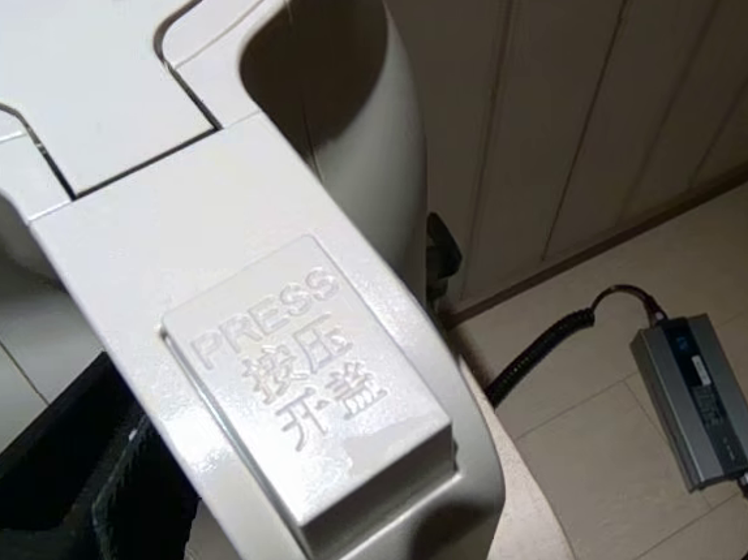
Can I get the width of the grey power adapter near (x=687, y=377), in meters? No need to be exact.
0.11 m
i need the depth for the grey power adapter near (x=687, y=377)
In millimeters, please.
The depth is 1101 mm.
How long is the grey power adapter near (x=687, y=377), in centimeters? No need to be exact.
23 cm end to end.
